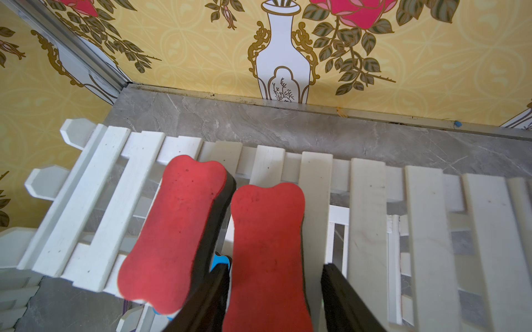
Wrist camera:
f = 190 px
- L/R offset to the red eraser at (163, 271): Left: 2.0 inches.
